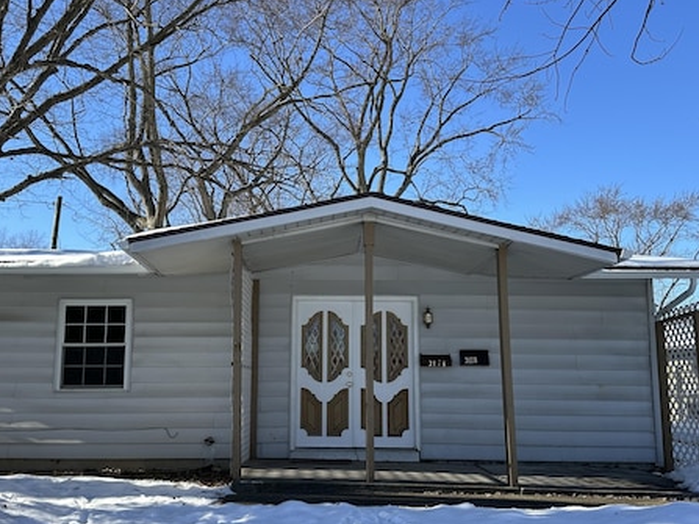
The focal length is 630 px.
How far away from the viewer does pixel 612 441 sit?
841 centimetres

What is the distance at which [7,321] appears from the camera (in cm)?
822

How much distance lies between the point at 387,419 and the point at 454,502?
90.9 inches

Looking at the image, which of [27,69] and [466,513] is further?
[27,69]

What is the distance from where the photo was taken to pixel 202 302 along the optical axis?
840cm

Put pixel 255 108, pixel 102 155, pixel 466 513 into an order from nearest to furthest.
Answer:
pixel 466 513, pixel 102 155, pixel 255 108

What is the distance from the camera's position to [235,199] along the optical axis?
17707 millimetres

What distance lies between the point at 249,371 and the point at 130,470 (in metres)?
1.99

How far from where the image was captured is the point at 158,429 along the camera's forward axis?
8.07m

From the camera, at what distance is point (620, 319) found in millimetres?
8692

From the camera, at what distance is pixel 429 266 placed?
8707mm

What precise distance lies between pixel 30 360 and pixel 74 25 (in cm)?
613

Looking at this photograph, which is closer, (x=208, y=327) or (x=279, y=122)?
(x=208, y=327)

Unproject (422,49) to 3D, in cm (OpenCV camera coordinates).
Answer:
(207, -601, 1843)

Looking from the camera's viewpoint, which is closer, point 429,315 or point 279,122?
point 429,315

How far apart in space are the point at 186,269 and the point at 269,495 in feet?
10.5

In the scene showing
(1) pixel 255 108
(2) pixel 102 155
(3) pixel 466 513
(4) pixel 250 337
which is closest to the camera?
(3) pixel 466 513

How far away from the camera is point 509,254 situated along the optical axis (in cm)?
744

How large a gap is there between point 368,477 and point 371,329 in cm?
152

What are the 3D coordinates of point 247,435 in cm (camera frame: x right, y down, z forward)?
(-130, 222, 797)

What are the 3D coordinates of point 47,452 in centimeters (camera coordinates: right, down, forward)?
(-390, 246, 793)

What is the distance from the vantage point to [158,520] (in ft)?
18.0

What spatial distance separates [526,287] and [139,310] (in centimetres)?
522
